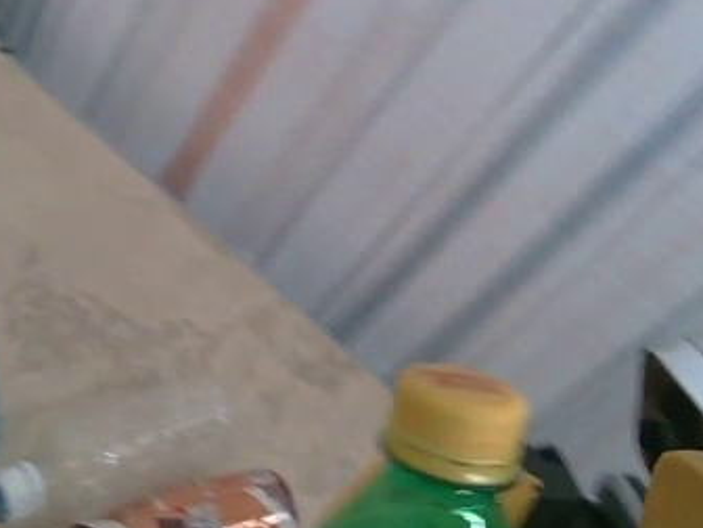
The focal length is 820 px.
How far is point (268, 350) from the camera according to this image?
2.258 ft

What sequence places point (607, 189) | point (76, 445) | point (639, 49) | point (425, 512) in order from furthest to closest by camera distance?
point (607, 189), point (639, 49), point (76, 445), point (425, 512)

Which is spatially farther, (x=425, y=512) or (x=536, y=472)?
(x=536, y=472)

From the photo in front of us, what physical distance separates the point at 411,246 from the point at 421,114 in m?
0.123

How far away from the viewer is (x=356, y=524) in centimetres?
19.6

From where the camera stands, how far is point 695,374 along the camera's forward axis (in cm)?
19.6

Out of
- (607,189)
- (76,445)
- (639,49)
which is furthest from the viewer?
(607,189)

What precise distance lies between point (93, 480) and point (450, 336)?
0.393 meters

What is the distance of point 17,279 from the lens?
0.583 metres

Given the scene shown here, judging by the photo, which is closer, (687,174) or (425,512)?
(425,512)

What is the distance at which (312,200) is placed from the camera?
76.4 cm

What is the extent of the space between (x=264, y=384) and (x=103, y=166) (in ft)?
0.801

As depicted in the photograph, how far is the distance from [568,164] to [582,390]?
206 millimetres

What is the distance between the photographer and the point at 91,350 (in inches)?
22.94

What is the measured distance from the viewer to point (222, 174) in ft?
2.585

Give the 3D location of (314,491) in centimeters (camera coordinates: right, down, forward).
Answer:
(-2.9, 16.8, 62.4)

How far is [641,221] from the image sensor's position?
2.188ft

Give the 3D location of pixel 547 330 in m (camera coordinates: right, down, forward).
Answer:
(0.165, 0.055, 0.736)

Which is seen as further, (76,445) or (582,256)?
(582,256)

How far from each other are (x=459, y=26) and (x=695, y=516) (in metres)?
0.599

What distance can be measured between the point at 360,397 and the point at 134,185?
0.274 meters

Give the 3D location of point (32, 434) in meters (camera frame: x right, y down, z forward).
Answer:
(-0.207, 0.111, 0.516)

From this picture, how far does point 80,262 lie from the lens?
0.629 metres
